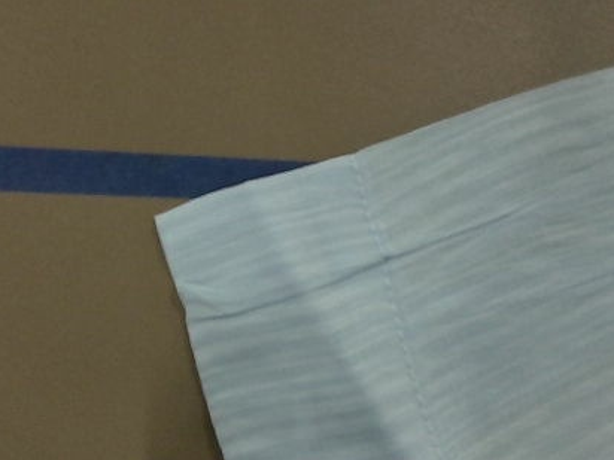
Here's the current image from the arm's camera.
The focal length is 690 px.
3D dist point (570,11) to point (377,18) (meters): 0.052
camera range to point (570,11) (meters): 0.181
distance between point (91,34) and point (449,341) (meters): 0.107
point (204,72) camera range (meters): 0.158
